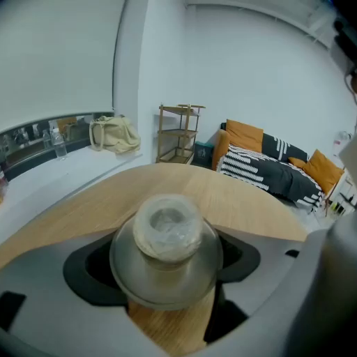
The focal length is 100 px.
**Of the table @ (252, 203) and pixel (224, 214), which has the smaller depth?**
pixel (224, 214)

**How much distance separates the camera from pixel (244, 155)? (in meters)**
0.960 m

**Depth estimate for pixel (132, 85), please. (in meters)**
0.528 m

**Is distance camera to pixel (143, 153) smaller than 0.6 m?**
no

**I need to know which is nearer the camera, pixel (105, 102) or pixel (224, 203).**
pixel (224, 203)

**What is the distance between the camera and pixel (191, 191)? (in meters)**
0.225 m

